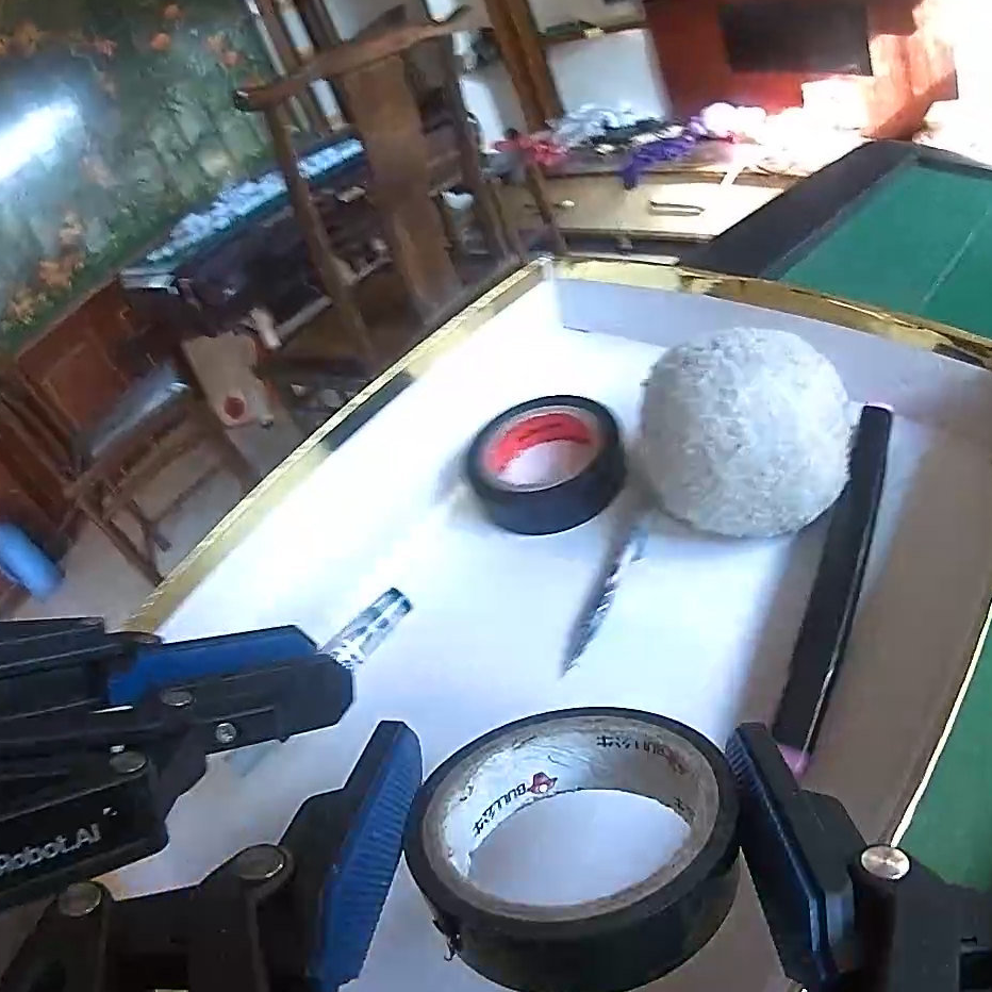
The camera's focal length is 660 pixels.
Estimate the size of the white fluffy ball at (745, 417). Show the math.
Physical span: about 6.1 cm
Edge pixels: (742, 536), (748, 328)
Span in the image = sqrt((748 - 742)^2 + (536 - 328)^2) = 208 px
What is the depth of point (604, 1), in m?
1.68
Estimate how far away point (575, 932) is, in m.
0.08
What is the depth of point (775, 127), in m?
1.75
